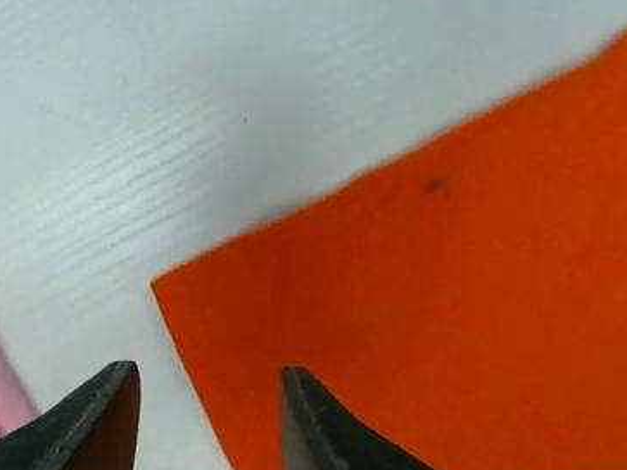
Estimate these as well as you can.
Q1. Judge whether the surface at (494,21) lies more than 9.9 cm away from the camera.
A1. yes

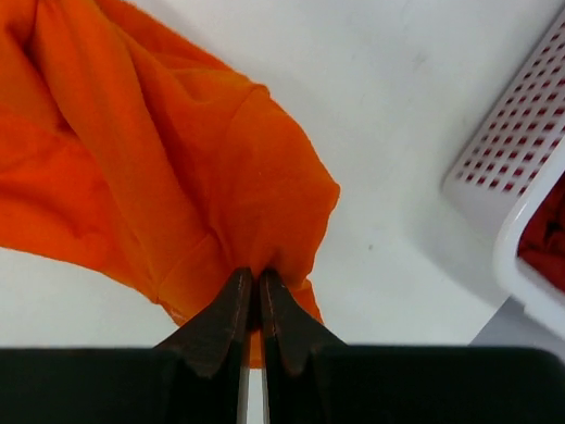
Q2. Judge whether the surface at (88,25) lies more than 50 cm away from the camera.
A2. no

